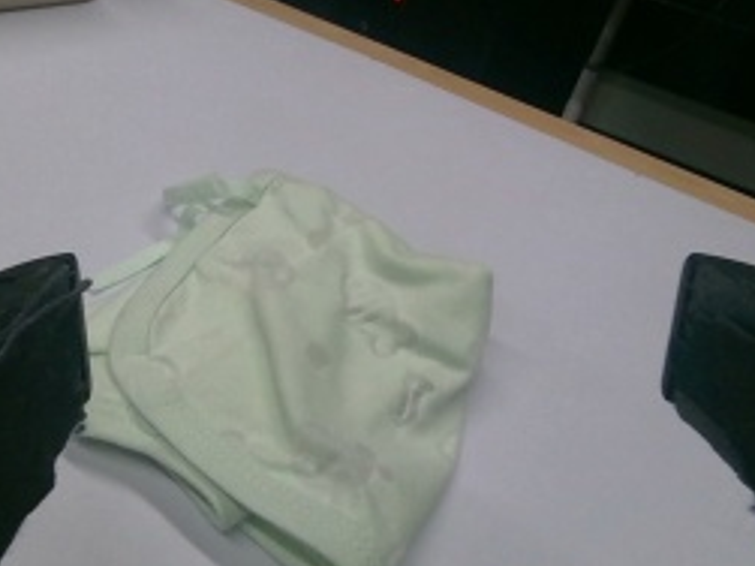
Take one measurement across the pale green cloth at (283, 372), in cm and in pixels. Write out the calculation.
Actual size ≈ 13.5 cm
Opposite edges: (96, 281), (455, 457)
Apparent size = √((455 - 96)² + (457 - 281)²) = 400 px
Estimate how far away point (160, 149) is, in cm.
31.8
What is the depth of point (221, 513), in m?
0.166
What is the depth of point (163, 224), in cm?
26.9
